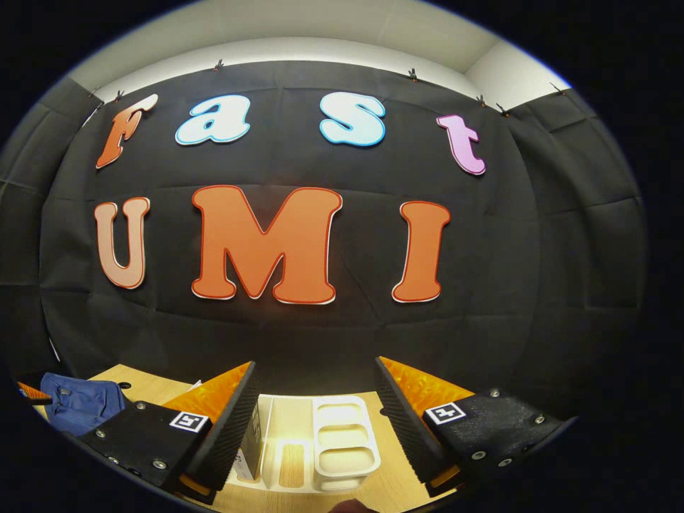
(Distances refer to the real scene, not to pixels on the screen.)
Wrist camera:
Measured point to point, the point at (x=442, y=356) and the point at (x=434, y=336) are 9.8 centimetres apart.
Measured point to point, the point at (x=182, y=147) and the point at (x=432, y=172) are 65.9 centimetres apart.
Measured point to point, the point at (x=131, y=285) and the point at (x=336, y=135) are 70.5 centimetres apart.
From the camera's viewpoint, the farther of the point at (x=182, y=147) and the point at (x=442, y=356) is the point at (x=442, y=356).
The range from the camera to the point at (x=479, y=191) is 60.9 centimetres.
